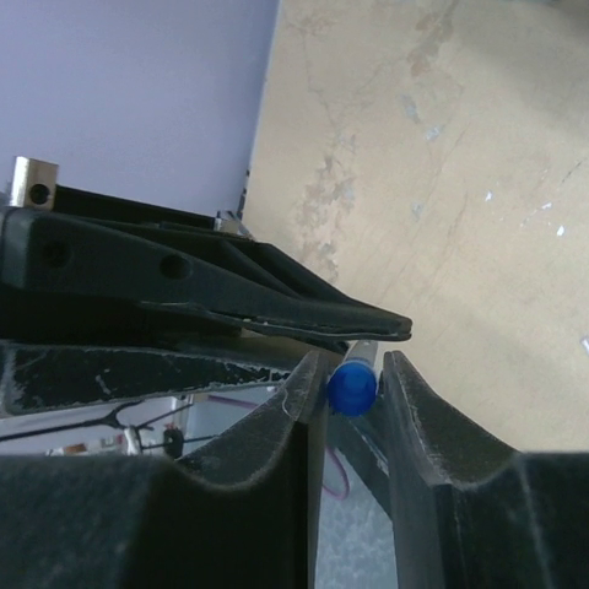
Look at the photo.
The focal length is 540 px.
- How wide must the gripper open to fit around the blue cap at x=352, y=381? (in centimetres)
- Around 1.1 centimetres
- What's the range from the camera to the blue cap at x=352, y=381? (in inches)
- Around 4.9 inches
